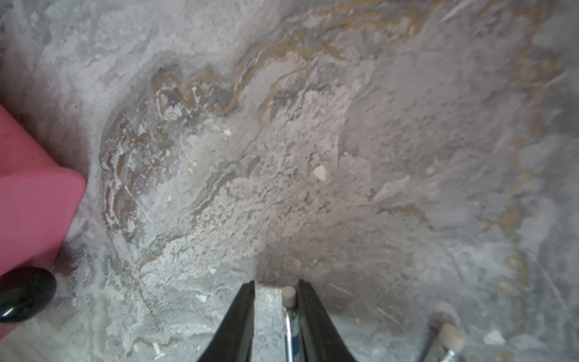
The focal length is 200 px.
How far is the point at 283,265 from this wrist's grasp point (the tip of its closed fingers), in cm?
1.2

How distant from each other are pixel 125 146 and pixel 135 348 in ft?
0.429

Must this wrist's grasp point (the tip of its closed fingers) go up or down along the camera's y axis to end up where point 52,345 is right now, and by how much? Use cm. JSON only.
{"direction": "down", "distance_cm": 8.6}

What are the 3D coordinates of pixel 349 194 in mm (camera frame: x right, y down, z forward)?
(29, 6, 84)

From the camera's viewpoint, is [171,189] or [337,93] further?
[171,189]

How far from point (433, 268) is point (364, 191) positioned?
0.123 feet

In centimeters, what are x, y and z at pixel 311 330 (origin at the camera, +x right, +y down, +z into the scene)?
(1.2, 4.9, 7.0)

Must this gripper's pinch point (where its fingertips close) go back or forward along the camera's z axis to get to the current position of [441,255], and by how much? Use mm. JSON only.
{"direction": "back", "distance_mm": 19}

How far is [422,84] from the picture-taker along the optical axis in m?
0.071

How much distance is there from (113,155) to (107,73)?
4.2 centimetres

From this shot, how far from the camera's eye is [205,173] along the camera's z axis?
4.04 inches

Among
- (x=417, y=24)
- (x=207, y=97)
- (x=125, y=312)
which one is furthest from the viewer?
(x=125, y=312)

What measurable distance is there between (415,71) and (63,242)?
234mm

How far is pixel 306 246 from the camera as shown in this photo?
3.62 inches

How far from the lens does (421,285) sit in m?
0.080

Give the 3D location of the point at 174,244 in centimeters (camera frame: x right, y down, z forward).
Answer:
(-5.9, 3.5, 11.6)

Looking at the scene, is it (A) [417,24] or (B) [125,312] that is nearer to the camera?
(A) [417,24]

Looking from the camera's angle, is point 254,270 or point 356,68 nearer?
point 356,68

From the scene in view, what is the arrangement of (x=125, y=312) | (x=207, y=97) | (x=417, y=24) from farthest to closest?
1. (x=125, y=312)
2. (x=207, y=97)
3. (x=417, y=24)

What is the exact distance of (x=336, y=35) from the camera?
3.02 inches

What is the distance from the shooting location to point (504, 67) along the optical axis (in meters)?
0.064

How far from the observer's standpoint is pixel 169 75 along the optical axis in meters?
0.101

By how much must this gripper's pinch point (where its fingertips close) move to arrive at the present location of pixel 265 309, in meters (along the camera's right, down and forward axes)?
(-0.007, 0.011, 0.007)

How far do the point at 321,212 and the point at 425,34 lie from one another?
7.0 cm

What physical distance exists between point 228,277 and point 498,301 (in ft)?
0.368

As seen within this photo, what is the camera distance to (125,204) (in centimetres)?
12.3

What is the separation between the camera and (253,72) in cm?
8.8
